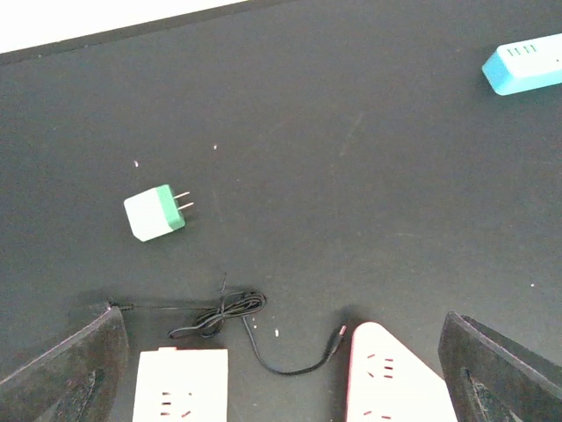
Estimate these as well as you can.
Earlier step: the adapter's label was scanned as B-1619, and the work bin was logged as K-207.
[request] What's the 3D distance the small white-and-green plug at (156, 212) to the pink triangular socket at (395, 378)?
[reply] 25.0 centimetres
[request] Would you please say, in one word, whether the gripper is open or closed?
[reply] Open
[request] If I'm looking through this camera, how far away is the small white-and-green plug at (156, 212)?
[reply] 32.0 centimetres
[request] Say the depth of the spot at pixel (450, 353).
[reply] 9.0 centimetres
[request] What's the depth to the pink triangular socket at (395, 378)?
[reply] 27.0 centimetres
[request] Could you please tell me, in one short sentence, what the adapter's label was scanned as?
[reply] The adapter's label was scanned as B-1619.
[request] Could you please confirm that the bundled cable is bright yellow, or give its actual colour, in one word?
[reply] Black
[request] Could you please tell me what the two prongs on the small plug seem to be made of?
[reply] Shiny metal
